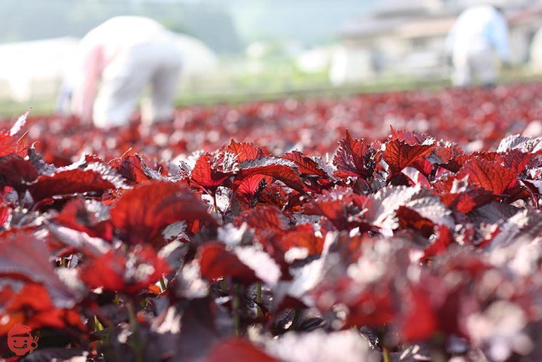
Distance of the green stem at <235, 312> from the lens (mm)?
863 millimetres
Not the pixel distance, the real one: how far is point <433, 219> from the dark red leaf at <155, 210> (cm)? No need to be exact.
25 centimetres
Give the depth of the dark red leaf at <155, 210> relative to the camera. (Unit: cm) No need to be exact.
86 centimetres
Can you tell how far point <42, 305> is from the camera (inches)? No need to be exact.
33 inches
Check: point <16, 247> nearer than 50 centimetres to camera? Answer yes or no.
No
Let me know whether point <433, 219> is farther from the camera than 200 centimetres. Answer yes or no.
No
